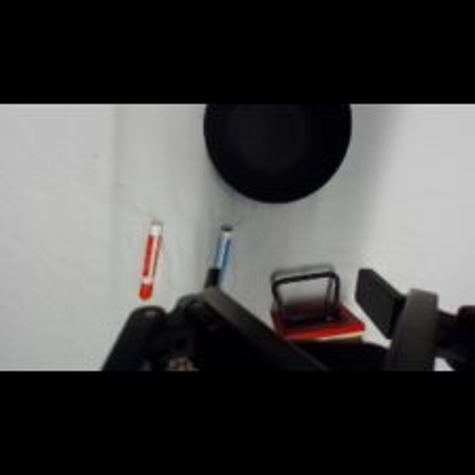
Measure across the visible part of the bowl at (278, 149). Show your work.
True size: about 16.7 cm
Edges: (208, 153), (344, 153)
Size in pixels = 344 - 208 = 136 px
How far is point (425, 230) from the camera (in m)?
0.40
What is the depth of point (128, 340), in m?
0.09
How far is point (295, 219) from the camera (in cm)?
38.8
